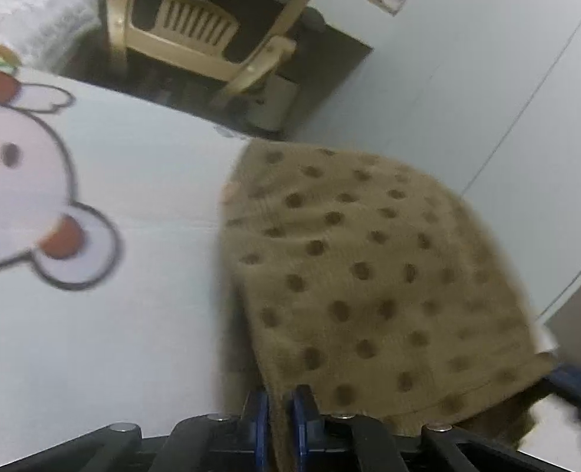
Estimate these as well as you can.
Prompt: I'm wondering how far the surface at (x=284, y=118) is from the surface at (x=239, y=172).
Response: 1761 millimeters

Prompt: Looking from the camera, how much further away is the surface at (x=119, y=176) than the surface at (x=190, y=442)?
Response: 188 millimeters

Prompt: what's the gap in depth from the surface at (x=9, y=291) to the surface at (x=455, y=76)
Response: 931 millimeters

